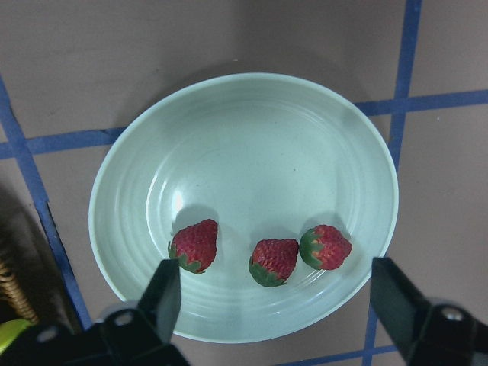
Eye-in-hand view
- Compute the x-y correction (end-effector frame, no approach) needed to point the gripper at the pale mint-green plate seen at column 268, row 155. Reply in plain English.
- 0.1 centimeters to the left and 4.0 centimeters up in the tool frame.
- tcp to the pale mint-green plate along the approach axis, how far
Tell me briefly.
- The pale mint-green plate: 8.0 centimeters.
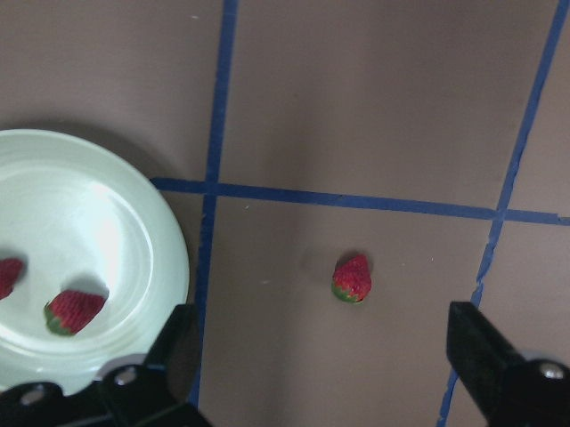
- tcp to the pale mint-green plate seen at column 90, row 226 along the approach axis, how far
Tell me briefly.
- The pale mint-green plate: 14.3 centimeters.
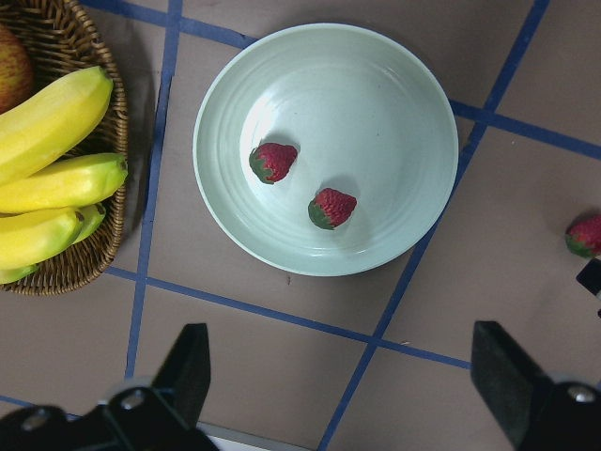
- tcp to the pale mint-green plate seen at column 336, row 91 along the approach axis, how far
Tell me briefly.
- The pale mint-green plate: 18.7 centimeters.
